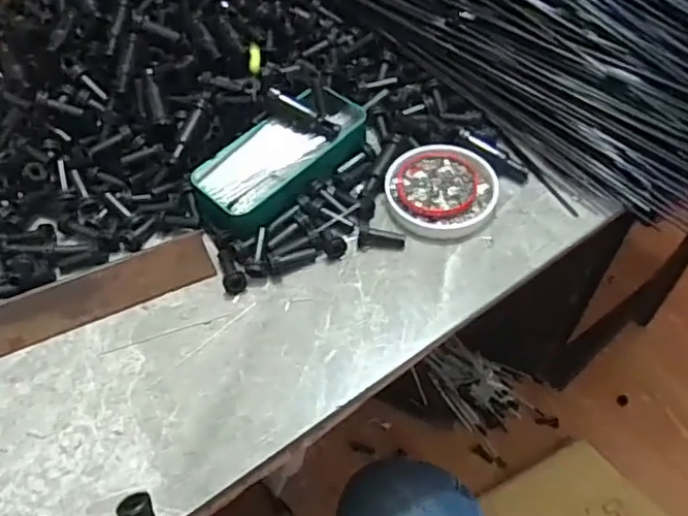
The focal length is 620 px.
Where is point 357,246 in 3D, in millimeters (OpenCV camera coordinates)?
(10, -9, 496)

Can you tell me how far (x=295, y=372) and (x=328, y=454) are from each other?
32.42 inches

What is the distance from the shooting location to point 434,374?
1273 millimetres

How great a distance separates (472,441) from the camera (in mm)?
1237

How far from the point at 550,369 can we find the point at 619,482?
9.43 inches

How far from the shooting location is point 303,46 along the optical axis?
617 mm

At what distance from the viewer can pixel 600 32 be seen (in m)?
0.57

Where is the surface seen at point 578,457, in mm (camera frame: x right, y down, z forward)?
(443, 379, 1180)

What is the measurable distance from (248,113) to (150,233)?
13.2cm

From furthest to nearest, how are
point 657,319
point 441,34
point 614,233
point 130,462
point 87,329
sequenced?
point 657,319
point 614,233
point 441,34
point 87,329
point 130,462

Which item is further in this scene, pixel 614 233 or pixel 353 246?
pixel 614 233

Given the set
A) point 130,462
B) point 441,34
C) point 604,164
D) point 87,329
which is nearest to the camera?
point 130,462

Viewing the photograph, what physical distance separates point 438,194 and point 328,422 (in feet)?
0.68

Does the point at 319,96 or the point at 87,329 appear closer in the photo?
the point at 87,329

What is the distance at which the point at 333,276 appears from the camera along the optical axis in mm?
482

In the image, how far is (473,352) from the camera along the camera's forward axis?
121.4cm

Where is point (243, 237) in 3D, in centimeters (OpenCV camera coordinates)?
(-8.0, -1.6, 49.3)

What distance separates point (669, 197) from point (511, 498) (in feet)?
2.90

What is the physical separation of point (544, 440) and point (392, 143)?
2.855ft

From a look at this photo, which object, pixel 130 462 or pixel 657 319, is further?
pixel 657 319

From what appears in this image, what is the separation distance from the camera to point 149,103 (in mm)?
546

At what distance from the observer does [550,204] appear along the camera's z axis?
518mm

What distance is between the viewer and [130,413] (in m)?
0.42
